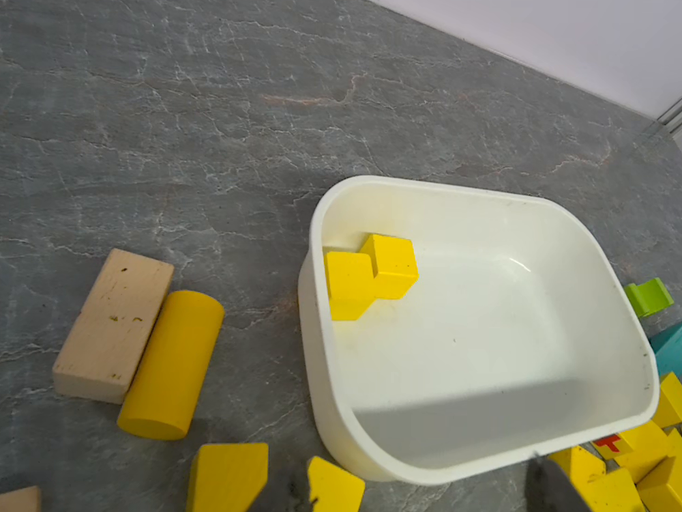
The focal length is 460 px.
**Does the green block near [648, 295] lie within pixel columns 0 to width / 2?
A: no
B: yes**
A

**To centre the teal block near [678, 347] in the shot, which way should the camera pan, left or right?
A: left
B: right**
B

**Should a centred tool travel towards or away from the left side of the frame to grab the teal block near [678, 347]?
A: towards
B: away from**
B

**Would nudging the green block near [648, 295] a little to the left in the camera's view make the gap between the green block near [648, 295] and the gripper larger or smaller?
A: smaller
B: larger**
A

